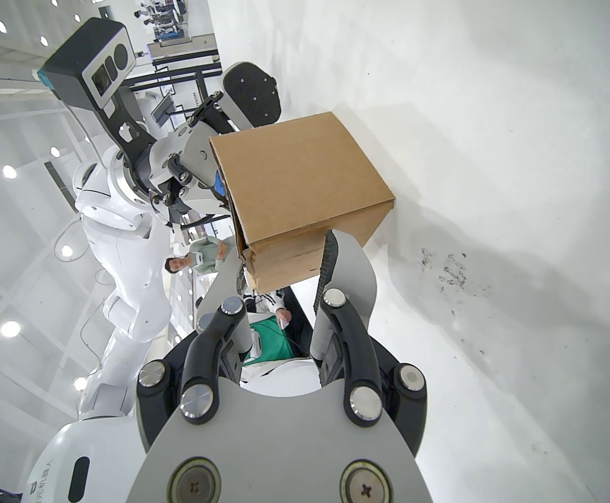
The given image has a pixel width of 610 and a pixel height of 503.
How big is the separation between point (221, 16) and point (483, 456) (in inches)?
22.05

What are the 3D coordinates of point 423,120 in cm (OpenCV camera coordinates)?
(5.5, -5.3, 8.5)

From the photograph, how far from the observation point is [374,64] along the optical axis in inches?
3.84

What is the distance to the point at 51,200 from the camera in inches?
143.86

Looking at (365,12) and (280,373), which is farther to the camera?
(280,373)

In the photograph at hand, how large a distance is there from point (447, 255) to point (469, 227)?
1.8 cm

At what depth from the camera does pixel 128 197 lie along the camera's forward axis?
25.8 centimetres

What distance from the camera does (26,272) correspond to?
3194mm

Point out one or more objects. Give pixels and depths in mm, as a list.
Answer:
- carton [296, 185]: 116 mm

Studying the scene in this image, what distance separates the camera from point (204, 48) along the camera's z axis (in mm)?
3245

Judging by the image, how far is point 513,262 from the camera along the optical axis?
0.069 metres

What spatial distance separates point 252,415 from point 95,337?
5280 mm

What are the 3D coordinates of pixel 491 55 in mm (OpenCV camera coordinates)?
(59, -56, 55)

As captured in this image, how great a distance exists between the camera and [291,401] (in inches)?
2.38

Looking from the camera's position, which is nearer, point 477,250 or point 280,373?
point 477,250

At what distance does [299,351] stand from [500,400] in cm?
127.3

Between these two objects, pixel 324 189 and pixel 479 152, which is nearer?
pixel 479 152

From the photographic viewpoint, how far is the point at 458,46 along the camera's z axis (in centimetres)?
6.2
